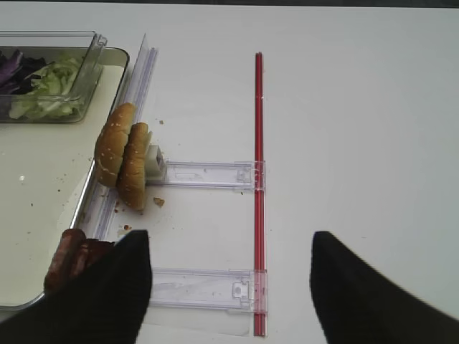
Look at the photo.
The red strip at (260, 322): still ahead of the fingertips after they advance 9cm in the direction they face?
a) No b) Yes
b
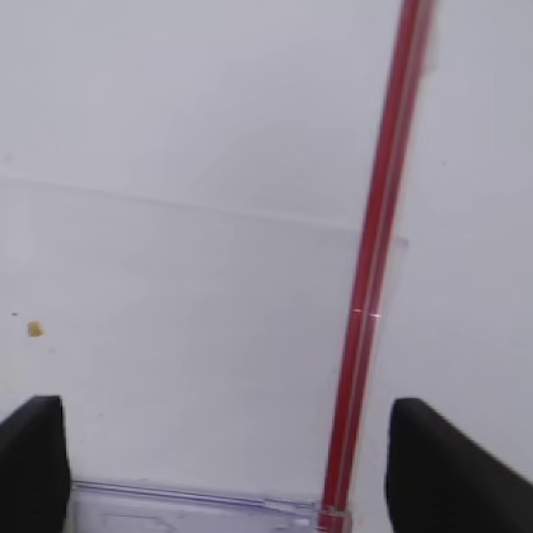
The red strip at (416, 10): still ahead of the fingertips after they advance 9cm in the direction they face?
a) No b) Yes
b
